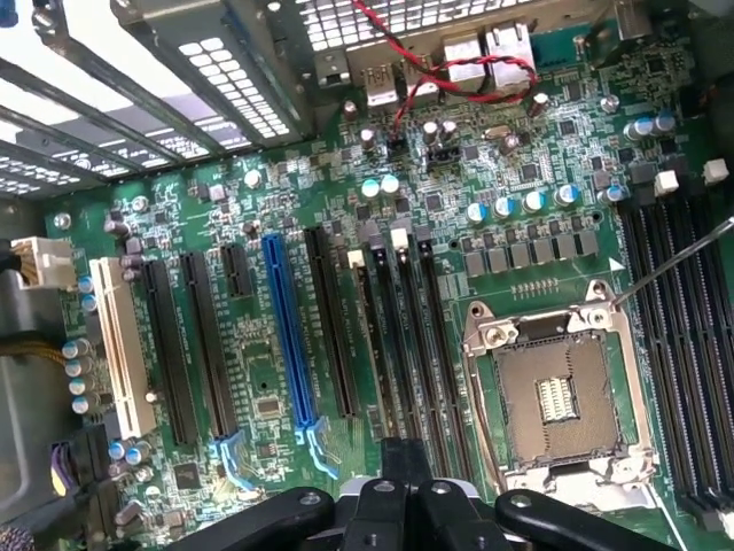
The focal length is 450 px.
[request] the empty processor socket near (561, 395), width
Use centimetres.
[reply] 4.9 centimetres
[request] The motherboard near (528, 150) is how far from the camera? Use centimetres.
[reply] 21.1 centimetres
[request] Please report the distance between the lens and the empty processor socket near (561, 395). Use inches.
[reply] 8.2 inches
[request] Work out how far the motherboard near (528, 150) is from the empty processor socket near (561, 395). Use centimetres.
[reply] 11.5 centimetres
